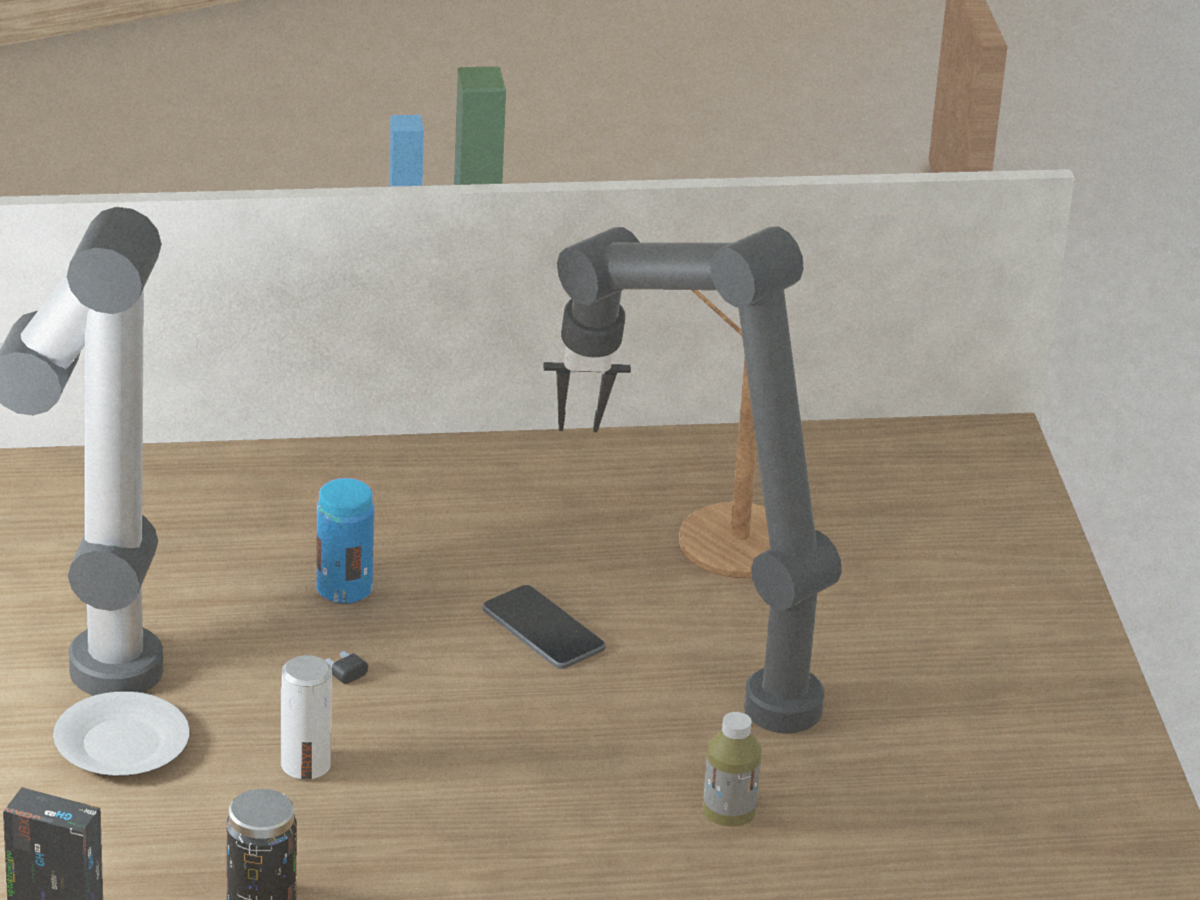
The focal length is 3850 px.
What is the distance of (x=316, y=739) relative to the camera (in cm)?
410.9

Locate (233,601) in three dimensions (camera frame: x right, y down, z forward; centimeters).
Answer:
(-41.9, 17.3, 440.5)

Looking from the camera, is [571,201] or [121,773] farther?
[571,201]

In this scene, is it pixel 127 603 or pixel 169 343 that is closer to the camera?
pixel 127 603

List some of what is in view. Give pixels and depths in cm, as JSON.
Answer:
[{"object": "can", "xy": [306, 717], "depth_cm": 408.9}, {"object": "plate", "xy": [121, 733], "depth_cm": 418.6}]

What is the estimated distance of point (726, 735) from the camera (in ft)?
13.339

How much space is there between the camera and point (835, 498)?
463.8 centimetres

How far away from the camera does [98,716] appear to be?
4.203 metres

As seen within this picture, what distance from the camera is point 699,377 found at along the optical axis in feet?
15.490

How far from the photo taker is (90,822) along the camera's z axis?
12.420 ft

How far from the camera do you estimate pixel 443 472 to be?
464.4cm

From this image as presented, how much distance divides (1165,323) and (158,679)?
2.716 meters

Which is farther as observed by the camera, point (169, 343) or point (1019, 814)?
point (169, 343)

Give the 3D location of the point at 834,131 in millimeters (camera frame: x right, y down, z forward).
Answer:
(427, -580, 7018)

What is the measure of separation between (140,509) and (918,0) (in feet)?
11.889

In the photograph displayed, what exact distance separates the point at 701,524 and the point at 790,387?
507 millimetres

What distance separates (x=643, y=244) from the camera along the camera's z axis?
4.146m

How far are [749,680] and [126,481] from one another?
0.725 meters
